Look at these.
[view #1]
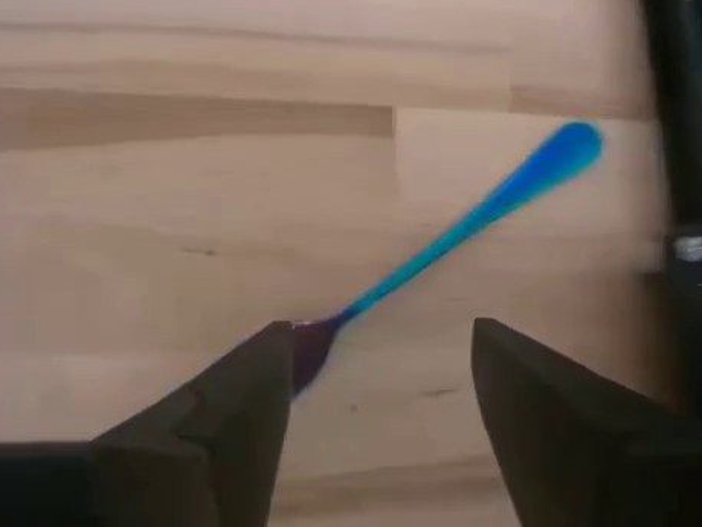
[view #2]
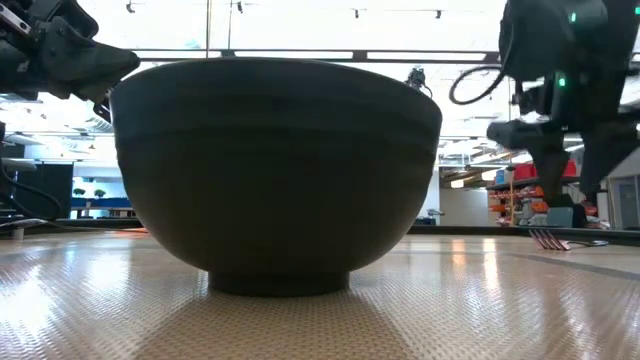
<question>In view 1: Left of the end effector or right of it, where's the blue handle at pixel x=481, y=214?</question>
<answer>right</answer>
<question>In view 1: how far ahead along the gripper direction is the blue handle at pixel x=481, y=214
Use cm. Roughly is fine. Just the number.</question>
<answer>11</answer>
